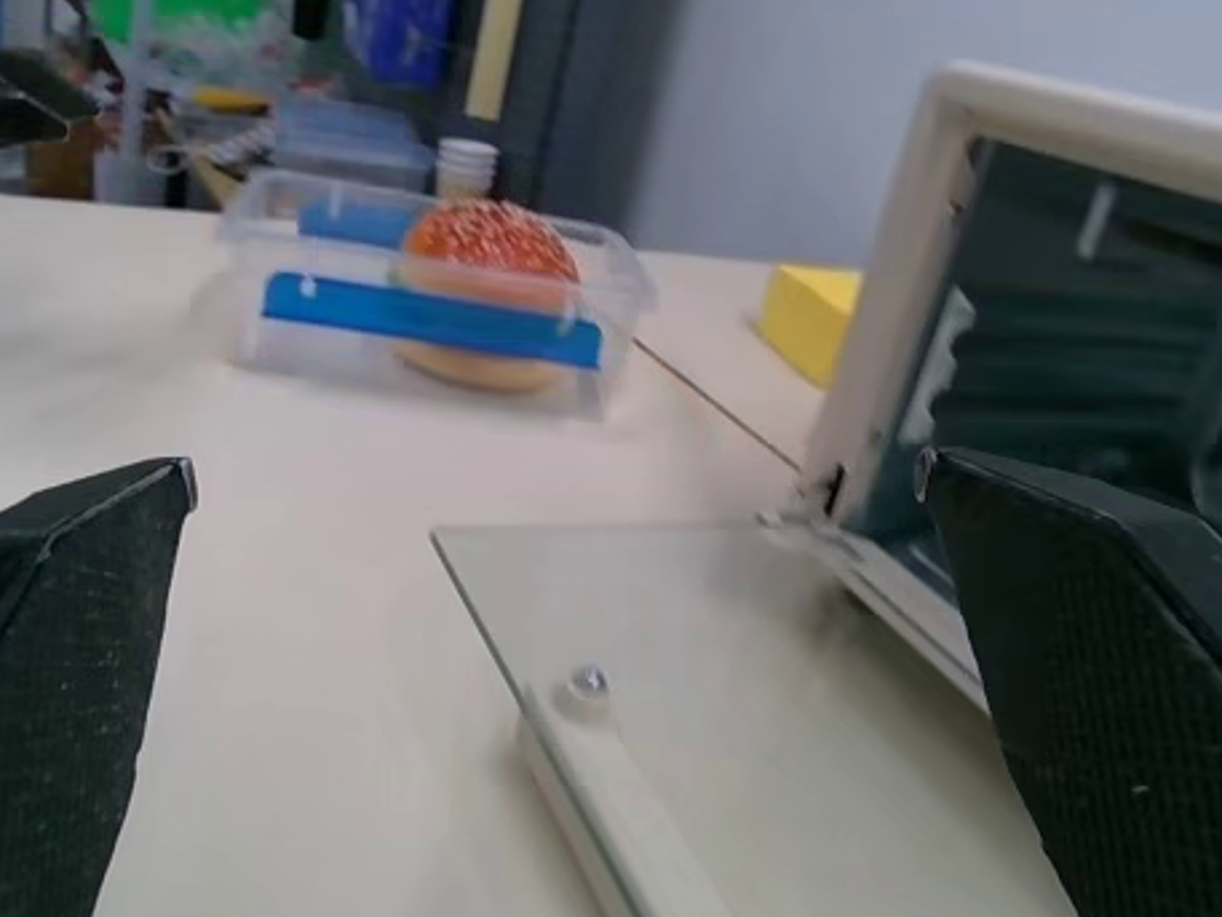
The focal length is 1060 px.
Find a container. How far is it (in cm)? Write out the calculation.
Pixel: (314, 300)
Opposite edges: (234, 263), (632, 331)
Apparent size = √((632 - 234)² + (331 - 263)²) = 404 px
Physical size ≈ 17.7 cm
Distance from the camera = focal length · physical size / apparent size = 1060 · 17.7 / 404 = 46.4 cm
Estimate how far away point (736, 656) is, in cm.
33.7
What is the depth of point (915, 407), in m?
0.355
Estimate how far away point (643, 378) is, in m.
0.563
